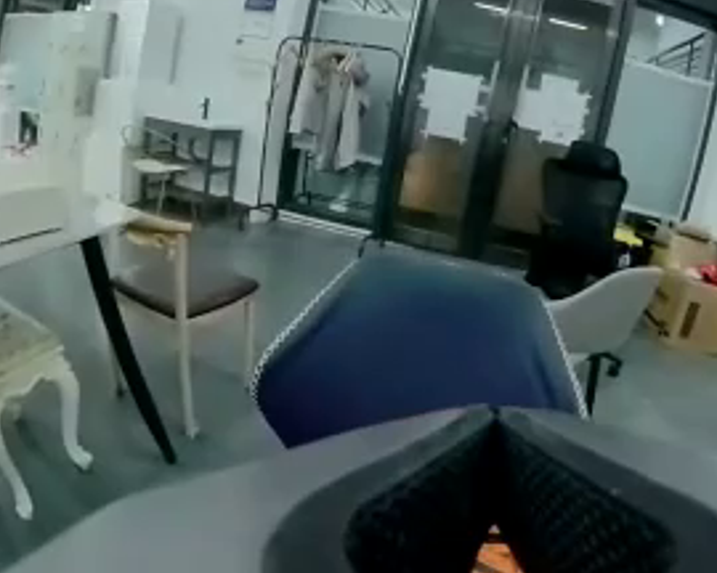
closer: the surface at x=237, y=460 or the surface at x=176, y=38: The surface at x=237, y=460
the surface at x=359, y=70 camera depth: 2.69 m
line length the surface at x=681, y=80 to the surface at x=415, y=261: 3.37 m
